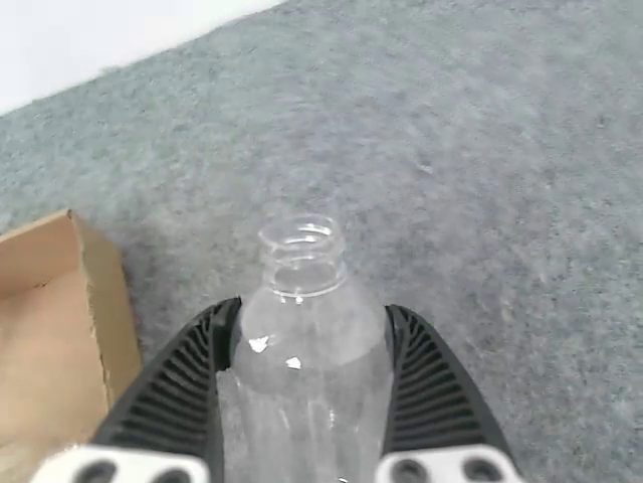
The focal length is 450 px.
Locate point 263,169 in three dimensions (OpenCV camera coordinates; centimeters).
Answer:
(-4.8, -5.2, 32.1)

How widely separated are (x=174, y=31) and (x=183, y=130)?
0.329ft

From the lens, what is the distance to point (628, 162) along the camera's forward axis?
27.9cm

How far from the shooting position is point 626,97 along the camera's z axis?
30.1 centimetres

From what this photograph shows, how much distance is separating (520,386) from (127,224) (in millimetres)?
269

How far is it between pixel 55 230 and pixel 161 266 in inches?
2.48

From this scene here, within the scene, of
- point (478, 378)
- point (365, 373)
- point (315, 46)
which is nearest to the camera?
point (365, 373)

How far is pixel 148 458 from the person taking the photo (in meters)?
0.077

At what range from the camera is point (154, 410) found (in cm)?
9.0

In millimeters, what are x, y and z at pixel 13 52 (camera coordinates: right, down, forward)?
(-246, -147, 349)

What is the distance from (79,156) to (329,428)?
328 mm

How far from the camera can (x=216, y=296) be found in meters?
0.282

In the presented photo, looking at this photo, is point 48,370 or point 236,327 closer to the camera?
point 236,327

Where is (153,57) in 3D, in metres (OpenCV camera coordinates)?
(-0.156, -0.162, 0.399)

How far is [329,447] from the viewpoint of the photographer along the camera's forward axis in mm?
125

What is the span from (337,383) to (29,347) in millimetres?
254

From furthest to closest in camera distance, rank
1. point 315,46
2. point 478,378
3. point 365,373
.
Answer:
1. point 315,46
2. point 478,378
3. point 365,373

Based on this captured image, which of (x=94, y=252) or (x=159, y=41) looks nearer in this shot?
(x=94, y=252)

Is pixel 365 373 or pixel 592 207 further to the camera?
pixel 592 207

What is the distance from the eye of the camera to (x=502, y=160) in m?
0.293

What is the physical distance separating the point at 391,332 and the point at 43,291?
0.895ft

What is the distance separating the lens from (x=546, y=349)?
0.781 ft

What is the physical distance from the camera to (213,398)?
99 millimetres
